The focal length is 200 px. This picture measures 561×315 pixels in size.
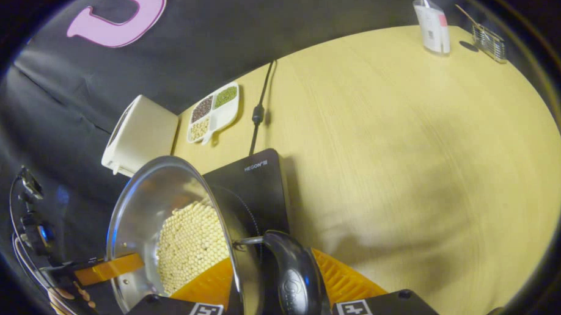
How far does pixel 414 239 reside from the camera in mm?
135

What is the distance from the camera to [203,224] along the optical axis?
199 millimetres

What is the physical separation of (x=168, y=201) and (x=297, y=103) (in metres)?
0.252

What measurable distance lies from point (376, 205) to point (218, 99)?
0.379 m

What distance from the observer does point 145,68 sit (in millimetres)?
369

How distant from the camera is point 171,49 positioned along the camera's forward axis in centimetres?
34.6

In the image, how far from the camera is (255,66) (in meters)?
0.440

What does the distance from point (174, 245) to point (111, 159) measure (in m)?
0.279

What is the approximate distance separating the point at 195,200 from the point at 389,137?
0.244 m

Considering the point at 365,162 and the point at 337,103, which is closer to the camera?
the point at 365,162

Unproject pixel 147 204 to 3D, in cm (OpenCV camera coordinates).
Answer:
(-18.9, 7.1, 22.5)

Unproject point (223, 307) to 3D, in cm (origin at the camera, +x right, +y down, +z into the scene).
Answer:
(-2.5, 7.4, 5.9)

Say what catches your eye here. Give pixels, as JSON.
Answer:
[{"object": "little wire rack", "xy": [488, 40]}]

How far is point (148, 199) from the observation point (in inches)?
8.81

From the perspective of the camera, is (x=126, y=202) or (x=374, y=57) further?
(x=374, y=57)

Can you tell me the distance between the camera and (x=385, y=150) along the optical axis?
19.5cm

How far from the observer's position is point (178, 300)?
0.187ft

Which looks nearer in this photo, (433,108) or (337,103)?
(433,108)
